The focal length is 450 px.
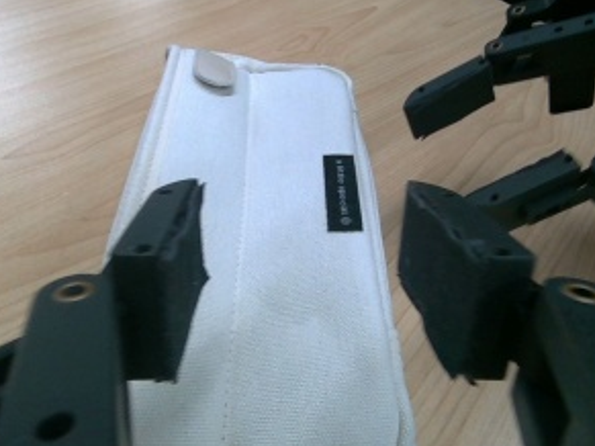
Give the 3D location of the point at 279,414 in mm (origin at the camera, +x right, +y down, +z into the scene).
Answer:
(-5, 54, 125)

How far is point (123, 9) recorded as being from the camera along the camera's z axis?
1.018 feet

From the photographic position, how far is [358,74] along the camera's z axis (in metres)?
0.32

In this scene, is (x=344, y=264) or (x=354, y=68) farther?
(x=354, y=68)

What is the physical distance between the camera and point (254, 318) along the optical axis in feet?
0.47

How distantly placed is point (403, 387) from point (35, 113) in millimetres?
227

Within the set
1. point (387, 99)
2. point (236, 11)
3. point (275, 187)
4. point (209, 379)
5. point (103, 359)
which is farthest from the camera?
point (236, 11)

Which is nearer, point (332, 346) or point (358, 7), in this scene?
point (332, 346)

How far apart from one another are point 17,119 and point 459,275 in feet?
0.78

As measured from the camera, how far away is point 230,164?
0.18m

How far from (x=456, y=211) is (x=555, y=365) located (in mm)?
36

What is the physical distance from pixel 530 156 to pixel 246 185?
0.22m

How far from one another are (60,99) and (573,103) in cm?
26.4

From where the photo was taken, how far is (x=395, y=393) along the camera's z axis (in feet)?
0.42

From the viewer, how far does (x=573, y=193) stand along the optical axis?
165 millimetres

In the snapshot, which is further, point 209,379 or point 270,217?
point 270,217

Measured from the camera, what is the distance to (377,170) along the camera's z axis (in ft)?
0.86

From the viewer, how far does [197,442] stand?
0.390ft

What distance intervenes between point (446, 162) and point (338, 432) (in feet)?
0.67

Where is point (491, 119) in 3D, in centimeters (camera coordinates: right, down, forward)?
(13.9, -7.4, 32.5)

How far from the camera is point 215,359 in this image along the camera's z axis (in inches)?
5.25

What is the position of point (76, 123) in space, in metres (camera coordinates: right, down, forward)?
(-0.120, -0.054, 0.234)

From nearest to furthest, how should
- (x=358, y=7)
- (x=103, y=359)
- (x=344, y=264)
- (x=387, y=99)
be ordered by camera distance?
(x=103, y=359), (x=344, y=264), (x=387, y=99), (x=358, y=7)
